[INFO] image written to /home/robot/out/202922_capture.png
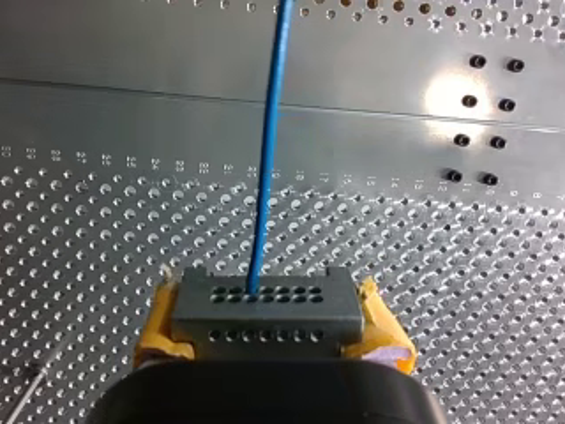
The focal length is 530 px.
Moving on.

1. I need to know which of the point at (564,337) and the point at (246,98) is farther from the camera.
the point at (564,337)
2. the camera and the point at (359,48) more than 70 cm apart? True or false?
false
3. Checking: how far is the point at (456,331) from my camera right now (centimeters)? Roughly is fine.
49 cm
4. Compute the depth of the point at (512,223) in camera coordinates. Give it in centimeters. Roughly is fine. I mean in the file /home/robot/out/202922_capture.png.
46 cm
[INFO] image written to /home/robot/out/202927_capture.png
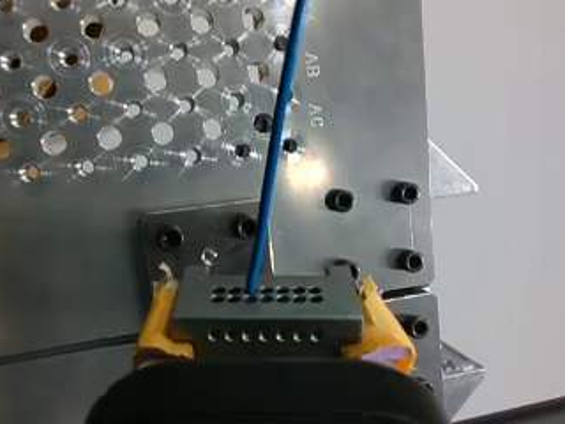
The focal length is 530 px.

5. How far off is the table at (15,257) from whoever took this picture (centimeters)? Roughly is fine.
20 cm
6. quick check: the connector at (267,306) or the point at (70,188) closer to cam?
the connector at (267,306)
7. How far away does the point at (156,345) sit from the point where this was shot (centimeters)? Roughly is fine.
11 cm
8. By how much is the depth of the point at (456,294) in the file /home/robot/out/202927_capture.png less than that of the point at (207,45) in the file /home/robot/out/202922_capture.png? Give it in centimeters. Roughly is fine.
12 cm
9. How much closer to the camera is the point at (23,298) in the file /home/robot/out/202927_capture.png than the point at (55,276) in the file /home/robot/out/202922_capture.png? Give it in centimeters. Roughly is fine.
26 cm
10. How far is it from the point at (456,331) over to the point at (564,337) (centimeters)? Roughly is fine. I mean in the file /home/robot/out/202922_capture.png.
10 cm
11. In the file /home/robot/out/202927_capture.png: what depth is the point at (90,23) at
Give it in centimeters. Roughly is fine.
20 cm
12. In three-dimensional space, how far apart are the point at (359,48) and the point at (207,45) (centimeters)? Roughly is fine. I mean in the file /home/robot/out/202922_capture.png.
12 cm
